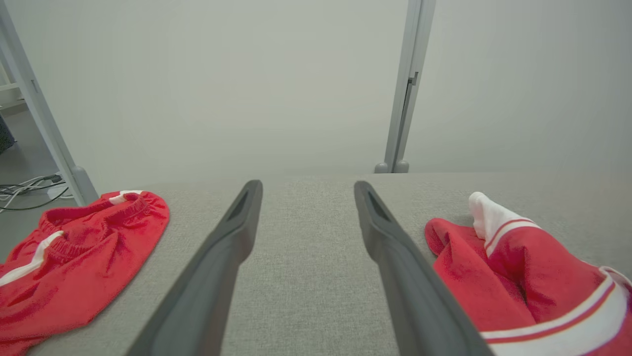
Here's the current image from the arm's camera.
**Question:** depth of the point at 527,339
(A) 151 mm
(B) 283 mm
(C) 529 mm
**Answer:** A

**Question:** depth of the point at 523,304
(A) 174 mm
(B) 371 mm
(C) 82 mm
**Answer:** A

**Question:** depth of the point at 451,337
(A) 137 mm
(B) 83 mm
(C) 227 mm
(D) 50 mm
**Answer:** D

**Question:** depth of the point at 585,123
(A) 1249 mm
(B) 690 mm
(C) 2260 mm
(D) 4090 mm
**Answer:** B

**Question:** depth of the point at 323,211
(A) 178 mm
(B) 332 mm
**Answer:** B

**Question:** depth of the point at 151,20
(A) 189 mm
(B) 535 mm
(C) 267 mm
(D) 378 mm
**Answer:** B

